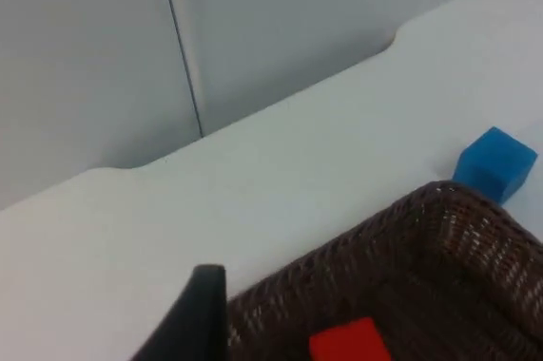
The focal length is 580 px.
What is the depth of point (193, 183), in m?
0.617
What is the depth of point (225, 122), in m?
0.709
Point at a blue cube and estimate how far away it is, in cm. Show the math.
Location: (495, 165)
Edges: (466, 148), (523, 181)
Size in pixels = √((523 - 466)² + (181 - 148)²) = 66 px
Real size ≈ 6.0 cm
Distance = focal length × real size / size in pixels = 580 × 6.0 / 66 = 52.7 cm
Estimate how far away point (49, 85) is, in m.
0.542
